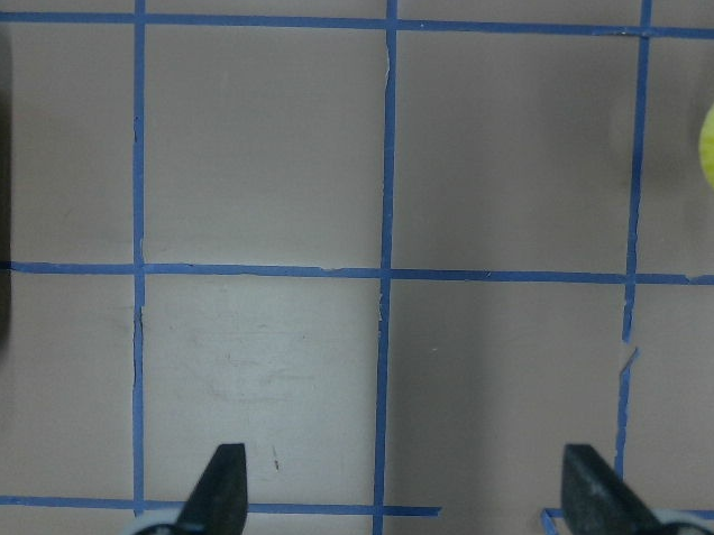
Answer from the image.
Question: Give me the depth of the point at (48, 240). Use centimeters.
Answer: 50.5

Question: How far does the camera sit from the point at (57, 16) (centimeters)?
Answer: 49.2

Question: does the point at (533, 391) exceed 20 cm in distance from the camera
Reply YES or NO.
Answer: YES

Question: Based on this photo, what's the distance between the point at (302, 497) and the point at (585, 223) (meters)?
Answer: 0.389

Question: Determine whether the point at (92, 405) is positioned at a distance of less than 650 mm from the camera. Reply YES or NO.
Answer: YES

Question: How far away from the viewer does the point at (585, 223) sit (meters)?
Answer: 0.503

